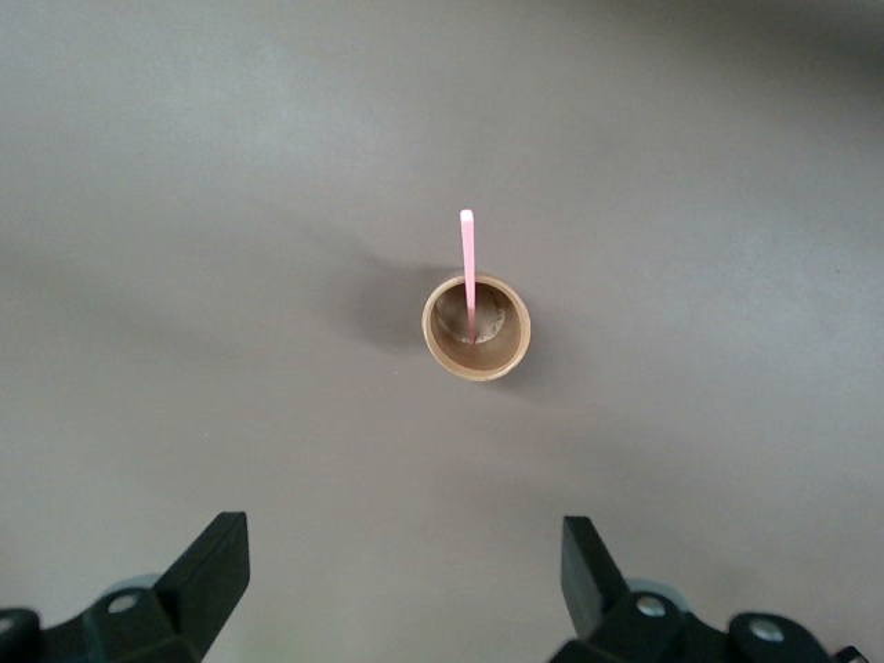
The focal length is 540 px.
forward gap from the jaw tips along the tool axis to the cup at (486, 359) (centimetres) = 29.8
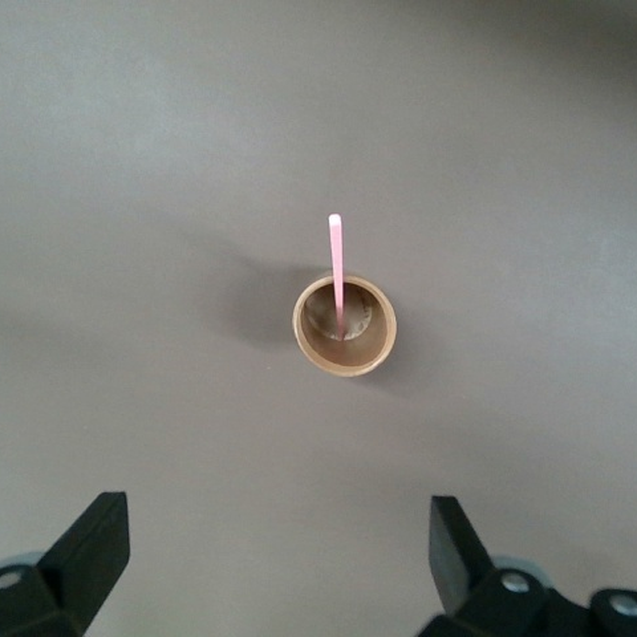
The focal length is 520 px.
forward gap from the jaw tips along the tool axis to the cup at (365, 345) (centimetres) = 31.5
